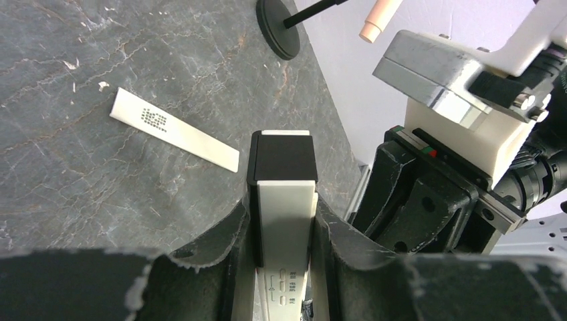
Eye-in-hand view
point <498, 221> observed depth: 12.8 cm
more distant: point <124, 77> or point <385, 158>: point <124, 77>
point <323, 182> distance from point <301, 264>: 43.1 cm
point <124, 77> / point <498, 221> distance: 29.3 cm
